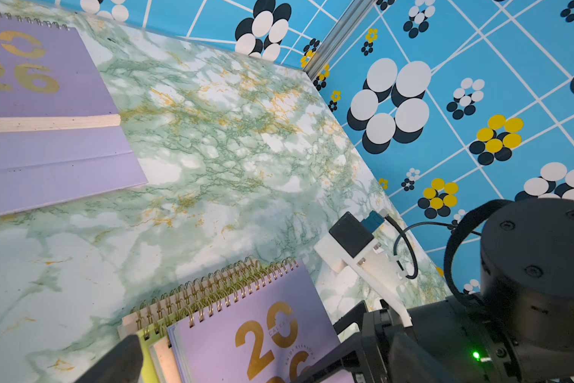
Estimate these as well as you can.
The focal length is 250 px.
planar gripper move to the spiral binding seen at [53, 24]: Left: 24cm and up: 13cm
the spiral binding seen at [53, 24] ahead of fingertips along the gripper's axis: 29cm
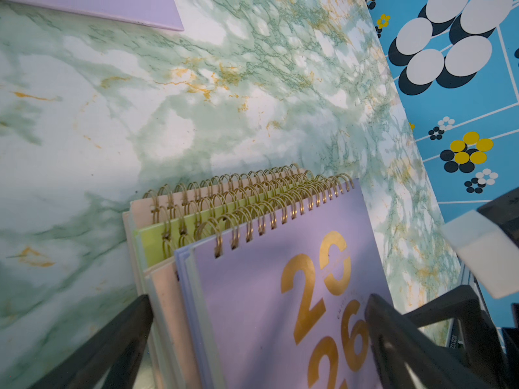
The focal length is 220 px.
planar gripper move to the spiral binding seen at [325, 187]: Right: 5cm and up: 1cm
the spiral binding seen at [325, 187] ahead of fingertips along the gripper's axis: 8cm
